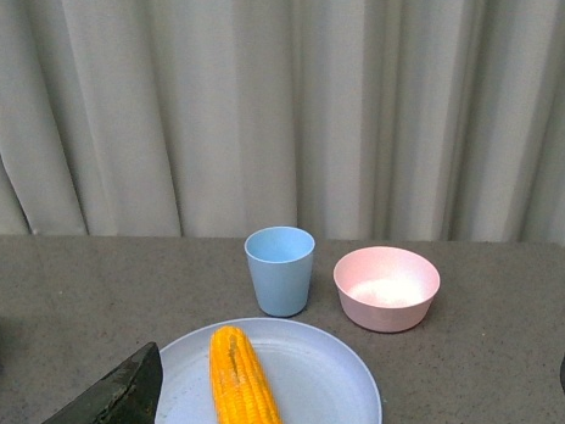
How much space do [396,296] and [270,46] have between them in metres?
0.337

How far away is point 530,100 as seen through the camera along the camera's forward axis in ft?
1.978

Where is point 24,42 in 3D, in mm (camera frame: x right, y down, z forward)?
(-311, -205, 619)

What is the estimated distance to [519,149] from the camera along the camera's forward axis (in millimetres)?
634

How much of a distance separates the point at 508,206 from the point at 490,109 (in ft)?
0.464

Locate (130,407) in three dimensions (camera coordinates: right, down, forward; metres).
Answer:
(-0.026, 0.034, 0.084)

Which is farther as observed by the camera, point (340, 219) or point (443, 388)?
point (340, 219)

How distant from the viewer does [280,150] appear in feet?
2.180

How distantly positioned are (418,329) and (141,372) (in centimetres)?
48.0

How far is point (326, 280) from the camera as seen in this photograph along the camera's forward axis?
0.620 metres

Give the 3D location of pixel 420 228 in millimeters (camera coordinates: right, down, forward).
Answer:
(205, 25, 710)

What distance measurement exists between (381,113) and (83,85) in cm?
37.9

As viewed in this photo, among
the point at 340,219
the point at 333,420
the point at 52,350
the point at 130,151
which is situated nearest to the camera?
the point at 333,420

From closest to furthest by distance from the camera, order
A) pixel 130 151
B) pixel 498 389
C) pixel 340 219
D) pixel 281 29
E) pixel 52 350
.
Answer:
pixel 498 389
pixel 52 350
pixel 281 29
pixel 130 151
pixel 340 219

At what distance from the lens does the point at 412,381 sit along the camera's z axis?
1.495ft

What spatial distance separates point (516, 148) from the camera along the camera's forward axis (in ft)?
2.082

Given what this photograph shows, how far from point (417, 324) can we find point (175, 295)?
0.292 m

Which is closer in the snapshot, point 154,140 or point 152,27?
point 152,27

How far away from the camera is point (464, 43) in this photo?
0.583m

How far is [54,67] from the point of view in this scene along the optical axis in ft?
2.129

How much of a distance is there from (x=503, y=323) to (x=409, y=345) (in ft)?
0.385

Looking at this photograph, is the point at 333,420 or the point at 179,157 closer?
the point at 333,420

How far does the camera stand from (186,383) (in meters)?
0.459
